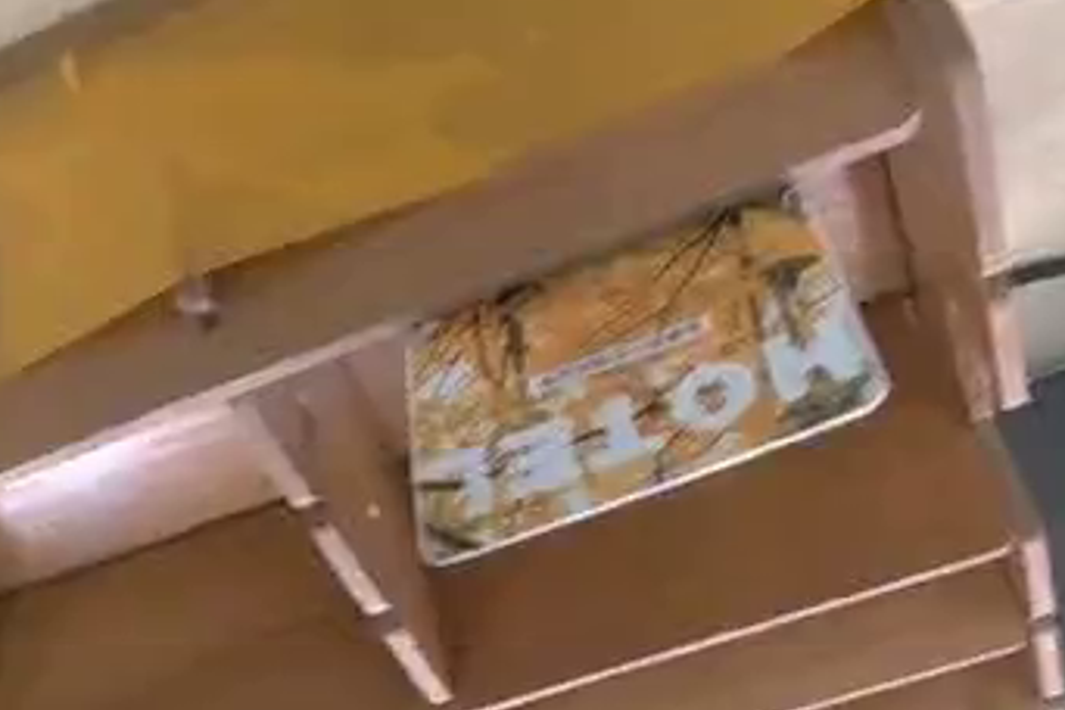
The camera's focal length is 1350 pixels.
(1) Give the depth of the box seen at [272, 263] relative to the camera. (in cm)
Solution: It's 18.4 cm away.
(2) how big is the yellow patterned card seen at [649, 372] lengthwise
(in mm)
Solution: It measures roughly 56 mm.
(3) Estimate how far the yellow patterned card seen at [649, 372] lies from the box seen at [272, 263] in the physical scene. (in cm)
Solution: About 5.9 cm.
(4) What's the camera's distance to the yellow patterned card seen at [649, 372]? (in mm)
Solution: About 159 mm.
